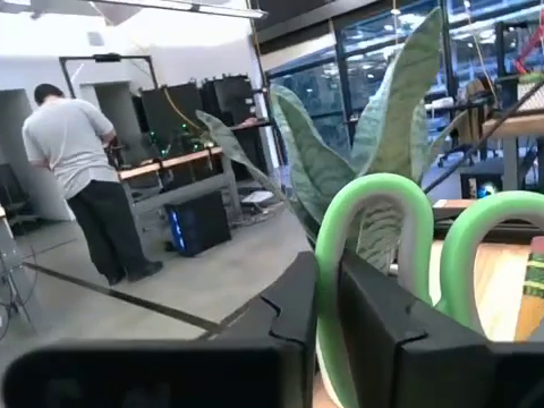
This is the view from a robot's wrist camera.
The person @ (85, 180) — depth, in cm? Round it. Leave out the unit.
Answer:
272
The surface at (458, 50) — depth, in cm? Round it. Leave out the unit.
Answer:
319
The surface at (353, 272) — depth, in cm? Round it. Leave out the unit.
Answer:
9
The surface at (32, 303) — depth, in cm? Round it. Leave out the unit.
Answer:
264
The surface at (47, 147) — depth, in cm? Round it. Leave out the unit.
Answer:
262
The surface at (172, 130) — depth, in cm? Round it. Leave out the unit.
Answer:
362
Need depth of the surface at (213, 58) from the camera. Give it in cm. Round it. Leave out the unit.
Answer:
459
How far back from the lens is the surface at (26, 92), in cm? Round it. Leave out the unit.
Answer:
406
